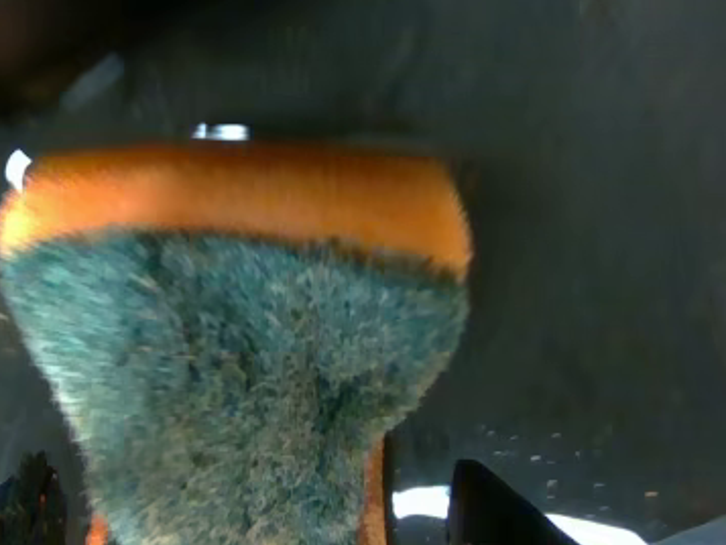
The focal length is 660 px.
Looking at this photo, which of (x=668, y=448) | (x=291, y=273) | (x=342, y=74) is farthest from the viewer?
(x=668, y=448)

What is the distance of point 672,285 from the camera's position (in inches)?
4.58

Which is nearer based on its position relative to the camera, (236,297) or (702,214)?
(236,297)

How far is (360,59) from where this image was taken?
94 mm

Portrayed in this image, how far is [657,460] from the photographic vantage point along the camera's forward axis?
0.13m

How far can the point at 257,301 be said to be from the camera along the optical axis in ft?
0.24

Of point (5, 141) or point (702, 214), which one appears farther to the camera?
point (702, 214)

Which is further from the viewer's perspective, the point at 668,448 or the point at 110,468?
the point at 668,448

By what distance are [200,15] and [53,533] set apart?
75 mm

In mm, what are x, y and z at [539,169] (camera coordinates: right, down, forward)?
(26, -15, 105)

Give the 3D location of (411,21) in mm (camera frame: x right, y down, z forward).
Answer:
(6, -35, 93)

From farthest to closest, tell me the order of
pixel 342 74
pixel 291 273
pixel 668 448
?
pixel 668 448 > pixel 342 74 > pixel 291 273

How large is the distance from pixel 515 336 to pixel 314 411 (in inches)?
1.91

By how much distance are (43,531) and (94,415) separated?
0.02 metres

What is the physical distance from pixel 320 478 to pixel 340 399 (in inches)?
0.42

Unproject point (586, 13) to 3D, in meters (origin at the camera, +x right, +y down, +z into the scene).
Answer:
(0.030, -0.036, 0.097)

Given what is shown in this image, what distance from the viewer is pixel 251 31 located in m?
0.09

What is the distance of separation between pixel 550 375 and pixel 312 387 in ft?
0.19

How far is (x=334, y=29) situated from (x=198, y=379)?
5.1 centimetres

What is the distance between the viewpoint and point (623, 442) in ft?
0.42

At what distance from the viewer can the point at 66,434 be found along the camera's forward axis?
0.11 m

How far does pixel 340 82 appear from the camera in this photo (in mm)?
94

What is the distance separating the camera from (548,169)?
0.344 feet
